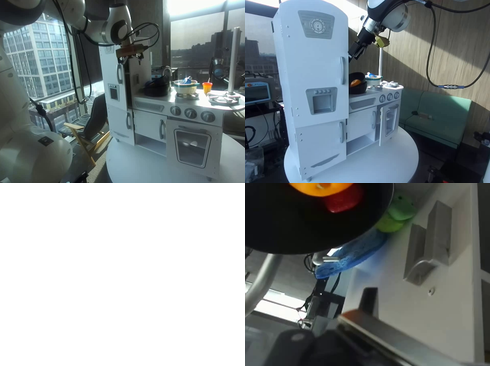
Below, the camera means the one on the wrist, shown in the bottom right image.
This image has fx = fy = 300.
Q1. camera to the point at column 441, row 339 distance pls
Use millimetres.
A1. ~217 mm.

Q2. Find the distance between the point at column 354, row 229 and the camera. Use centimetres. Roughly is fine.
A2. ~37 cm.

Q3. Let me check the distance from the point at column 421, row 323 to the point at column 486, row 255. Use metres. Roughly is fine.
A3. ~0.35 m.

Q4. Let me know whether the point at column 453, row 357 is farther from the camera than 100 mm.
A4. Yes.

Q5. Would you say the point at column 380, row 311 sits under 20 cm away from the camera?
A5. No.

